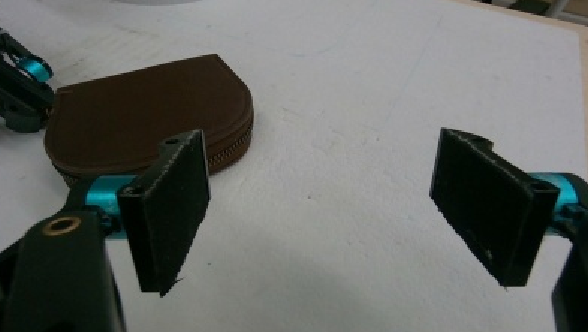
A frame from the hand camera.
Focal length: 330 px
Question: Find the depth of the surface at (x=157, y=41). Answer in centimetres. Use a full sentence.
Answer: The depth of the surface at (x=157, y=41) is 27.9 cm.

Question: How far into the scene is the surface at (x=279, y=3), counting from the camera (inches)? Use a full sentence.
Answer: From the viewpoint of this photo, the surface at (x=279, y=3) is 13.4 in away.

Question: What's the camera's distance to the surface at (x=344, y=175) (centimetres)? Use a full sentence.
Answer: The surface at (x=344, y=175) is at a depth of 18.5 cm.

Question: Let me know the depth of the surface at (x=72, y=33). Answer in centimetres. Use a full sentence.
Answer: In this image, the depth of the surface at (x=72, y=33) is roughly 28.3 cm.

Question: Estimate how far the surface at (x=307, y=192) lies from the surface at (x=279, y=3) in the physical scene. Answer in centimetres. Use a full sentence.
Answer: The surface at (x=279, y=3) and the surface at (x=307, y=192) sit about 24.7 cm from each other.

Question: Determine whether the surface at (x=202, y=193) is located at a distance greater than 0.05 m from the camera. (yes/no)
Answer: yes

